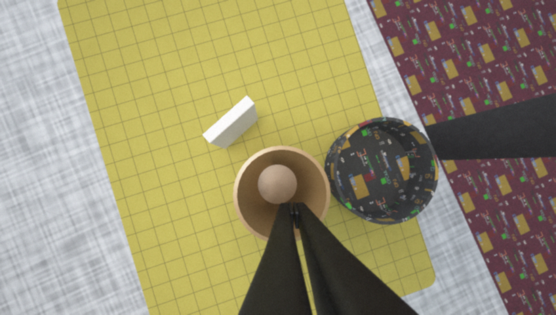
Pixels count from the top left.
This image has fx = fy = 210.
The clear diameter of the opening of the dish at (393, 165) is 0.10 meters.
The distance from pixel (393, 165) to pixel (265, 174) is 0.16 meters.
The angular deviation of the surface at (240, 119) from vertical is 1°.
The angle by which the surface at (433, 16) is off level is 0°.
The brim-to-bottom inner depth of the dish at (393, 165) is 0.04 meters.
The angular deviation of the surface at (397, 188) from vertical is 90°.
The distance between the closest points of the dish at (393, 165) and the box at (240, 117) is 0.09 meters.
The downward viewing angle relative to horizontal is 87°.
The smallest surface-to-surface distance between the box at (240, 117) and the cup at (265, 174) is 0.04 meters.
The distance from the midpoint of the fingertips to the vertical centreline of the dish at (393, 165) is 0.11 meters.
